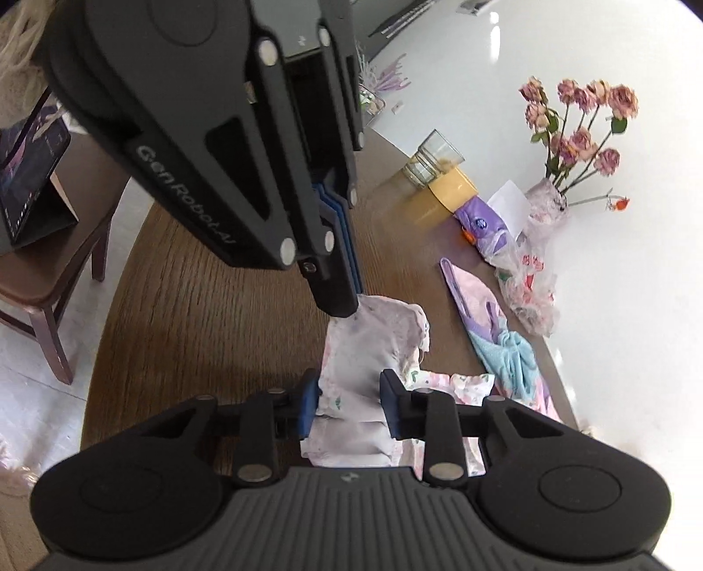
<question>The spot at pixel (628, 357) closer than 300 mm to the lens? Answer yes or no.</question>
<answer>no</answer>
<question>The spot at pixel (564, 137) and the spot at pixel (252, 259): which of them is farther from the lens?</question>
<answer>spot at pixel (564, 137)</answer>
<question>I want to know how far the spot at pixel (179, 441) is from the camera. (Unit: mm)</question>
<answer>61</answer>
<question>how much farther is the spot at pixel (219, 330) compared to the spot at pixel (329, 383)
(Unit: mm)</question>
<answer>23</answer>
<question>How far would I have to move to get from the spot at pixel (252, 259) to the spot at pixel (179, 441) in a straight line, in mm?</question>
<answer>47</answer>
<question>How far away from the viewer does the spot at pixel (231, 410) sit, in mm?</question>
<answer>89</answer>
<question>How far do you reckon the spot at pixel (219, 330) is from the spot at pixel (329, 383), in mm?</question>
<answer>67</answer>
